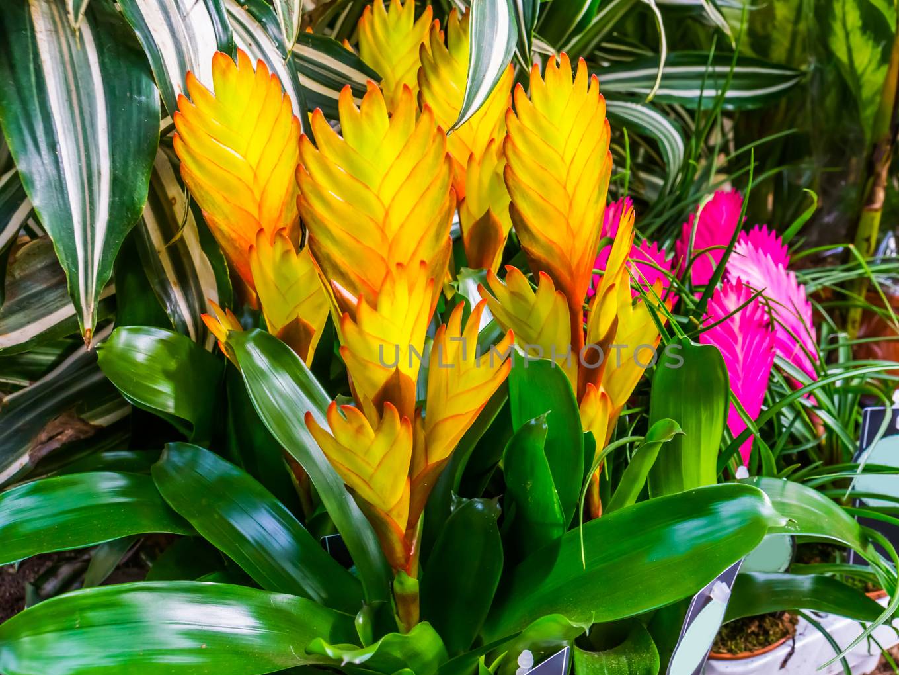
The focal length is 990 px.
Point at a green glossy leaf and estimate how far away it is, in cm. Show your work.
Position in the image: (636, 558)
Opposite edges: (490, 613), (771, 507)
Size in the image = √((771 − 490)² + (613 − 507)²) = 300 px
Actual size ≈ 16.1 cm
Distance = focal length × actual size ÷ size in the image = 990 × 16.1 ÷ 300 = 53.1 cm
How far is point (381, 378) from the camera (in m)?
0.454
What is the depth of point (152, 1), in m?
0.586
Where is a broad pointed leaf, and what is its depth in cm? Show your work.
Position in the image: (290, 429)
Opposite edges: (250, 331), (387, 598)
Size in the image = √((387 − 250)² + (598 − 331)²) = 300 px
Actual size ≈ 16.5 cm
Distance = focal length × actual size ÷ size in the image = 990 × 16.5 ÷ 300 = 54.5 cm
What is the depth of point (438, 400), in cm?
47.6
